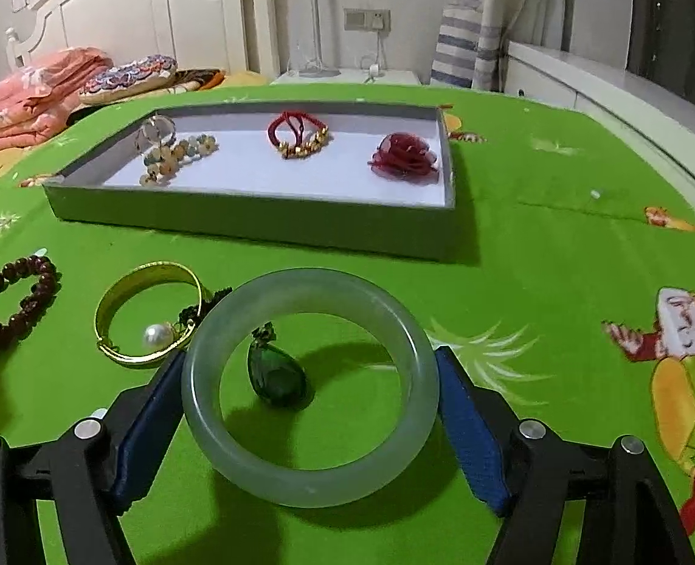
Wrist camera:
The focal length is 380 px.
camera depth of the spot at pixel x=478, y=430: 7.8 cm.
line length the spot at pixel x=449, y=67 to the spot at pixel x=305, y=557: 116.5 cm.
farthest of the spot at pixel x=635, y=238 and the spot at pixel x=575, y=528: The spot at pixel x=635, y=238.
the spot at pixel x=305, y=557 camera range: 9.3 cm.
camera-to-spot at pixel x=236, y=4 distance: 108.2 cm.
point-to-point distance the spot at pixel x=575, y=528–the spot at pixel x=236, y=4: 157.5 cm.
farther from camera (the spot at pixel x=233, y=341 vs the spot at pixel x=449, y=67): The spot at pixel x=449, y=67.
